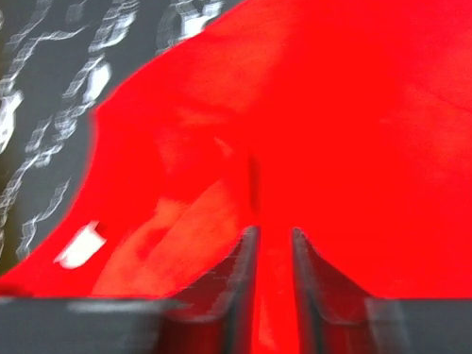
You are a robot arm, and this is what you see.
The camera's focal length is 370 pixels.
> Which direction, right or left, gets the small white neck label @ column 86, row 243 over to the cloth @ column 379, row 106? Format: JSON
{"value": "right"}
> For the cloth @ column 379, row 106 to reach the small white neck label, which vertical direction in the image does it need to move? Format: JSON
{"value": "down"}
